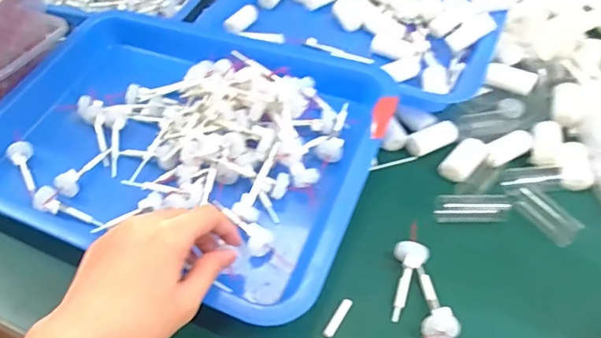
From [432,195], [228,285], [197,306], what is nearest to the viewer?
[197,306]

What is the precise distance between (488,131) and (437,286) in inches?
6.51

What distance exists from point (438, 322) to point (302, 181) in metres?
0.139

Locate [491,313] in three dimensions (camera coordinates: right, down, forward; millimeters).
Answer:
(128, 100, 357)

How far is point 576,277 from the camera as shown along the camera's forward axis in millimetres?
378

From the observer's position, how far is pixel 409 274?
1.175 ft

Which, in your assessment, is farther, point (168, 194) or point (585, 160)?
point (585, 160)

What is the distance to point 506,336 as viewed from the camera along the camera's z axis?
0.346m

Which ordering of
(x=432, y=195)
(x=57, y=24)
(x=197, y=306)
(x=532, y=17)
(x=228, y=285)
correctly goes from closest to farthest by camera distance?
1. (x=197, y=306)
2. (x=228, y=285)
3. (x=432, y=195)
4. (x=57, y=24)
5. (x=532, y=17)

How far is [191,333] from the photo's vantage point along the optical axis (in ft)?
1.003

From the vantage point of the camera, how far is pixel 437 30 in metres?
0.556

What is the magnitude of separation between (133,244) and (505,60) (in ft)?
1.391

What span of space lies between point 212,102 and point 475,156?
23.0cm

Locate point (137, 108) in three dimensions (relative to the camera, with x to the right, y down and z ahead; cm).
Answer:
(-15.6, -5.8, 44.4)

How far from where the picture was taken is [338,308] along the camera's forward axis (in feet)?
1.111

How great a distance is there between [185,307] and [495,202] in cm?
26.9

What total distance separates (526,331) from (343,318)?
0.396 ft

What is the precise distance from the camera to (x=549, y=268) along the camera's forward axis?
384mm

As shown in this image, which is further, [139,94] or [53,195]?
[139,94]

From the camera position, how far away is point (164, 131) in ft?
1.321

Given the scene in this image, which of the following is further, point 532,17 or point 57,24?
point 532,17

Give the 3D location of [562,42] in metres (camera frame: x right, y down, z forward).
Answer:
(0.256, -0.126, 0.551)

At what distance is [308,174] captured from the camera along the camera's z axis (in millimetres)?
391
